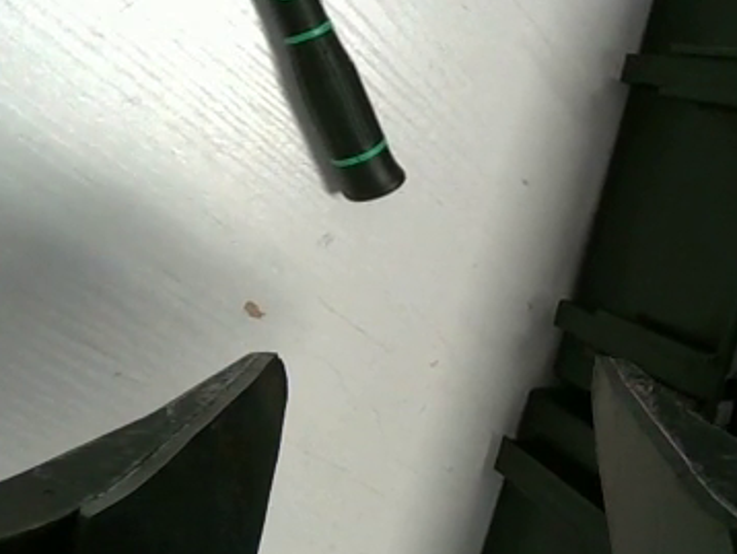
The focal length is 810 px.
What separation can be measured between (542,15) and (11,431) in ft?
0.64

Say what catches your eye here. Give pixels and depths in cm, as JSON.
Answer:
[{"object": "tray", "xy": [686, 194], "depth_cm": 24.7}]

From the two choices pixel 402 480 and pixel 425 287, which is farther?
pixel 402 480

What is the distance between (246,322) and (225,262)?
0.02 meters

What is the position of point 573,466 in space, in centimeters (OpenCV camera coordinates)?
(7.3, 6.7, 27.9)

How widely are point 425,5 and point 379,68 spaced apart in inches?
0.90

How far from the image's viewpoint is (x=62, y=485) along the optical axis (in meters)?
0.09

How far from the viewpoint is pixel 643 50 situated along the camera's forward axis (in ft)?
0.90

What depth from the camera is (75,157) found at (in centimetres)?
20.3

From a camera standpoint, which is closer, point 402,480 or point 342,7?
point 342,7

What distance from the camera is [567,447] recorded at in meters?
0.28

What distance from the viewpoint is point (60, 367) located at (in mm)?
218

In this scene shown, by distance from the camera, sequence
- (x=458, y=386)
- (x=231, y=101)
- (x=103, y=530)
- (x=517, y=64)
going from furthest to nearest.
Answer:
(x=458, y=386) → (x=517, y=64) → (x=231, y=101) → (x=103, y=530)

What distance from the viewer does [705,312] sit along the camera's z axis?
0.766ft

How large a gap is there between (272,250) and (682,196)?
129 mm

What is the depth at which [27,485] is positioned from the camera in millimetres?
91

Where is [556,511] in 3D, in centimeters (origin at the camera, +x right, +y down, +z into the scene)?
(6.5, 8.1, 27.3)

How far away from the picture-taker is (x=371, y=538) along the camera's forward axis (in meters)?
0.29
